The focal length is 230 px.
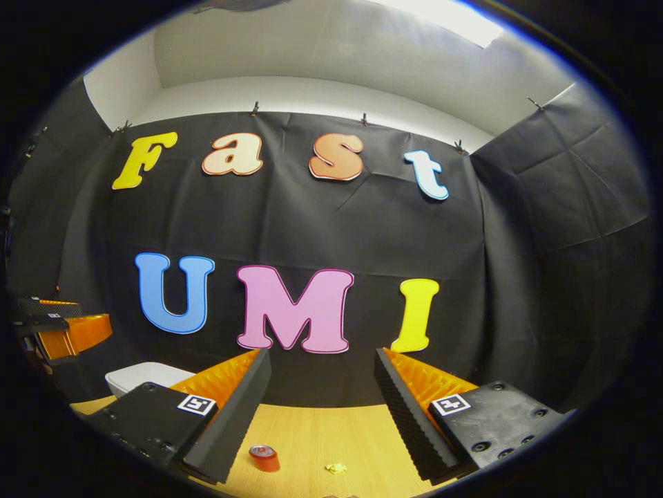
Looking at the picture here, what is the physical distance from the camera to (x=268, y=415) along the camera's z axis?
55.8 cm

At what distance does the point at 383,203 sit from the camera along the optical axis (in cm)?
77.6

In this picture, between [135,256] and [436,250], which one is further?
[436,250]

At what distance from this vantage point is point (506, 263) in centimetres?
75.3

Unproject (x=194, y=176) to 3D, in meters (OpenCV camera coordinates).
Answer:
(-0.490, -0.303, 0.645)

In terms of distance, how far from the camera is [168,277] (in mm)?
567

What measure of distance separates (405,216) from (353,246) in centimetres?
25.1

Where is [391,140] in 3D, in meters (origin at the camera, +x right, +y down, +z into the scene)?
(0.296, -0.585, 0.910)

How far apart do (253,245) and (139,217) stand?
45.0 centimetres

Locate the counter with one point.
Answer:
[315,436]

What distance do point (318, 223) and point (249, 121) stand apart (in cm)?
61.4

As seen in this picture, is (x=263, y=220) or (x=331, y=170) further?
(x=331, y=170)

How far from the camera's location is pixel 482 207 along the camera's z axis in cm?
92.2

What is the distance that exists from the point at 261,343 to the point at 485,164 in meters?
1.481

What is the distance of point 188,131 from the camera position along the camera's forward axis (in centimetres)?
62.3

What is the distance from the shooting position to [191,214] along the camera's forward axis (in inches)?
24.52

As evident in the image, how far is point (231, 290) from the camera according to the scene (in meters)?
0.609

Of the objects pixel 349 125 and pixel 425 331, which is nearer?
pixel 425 331
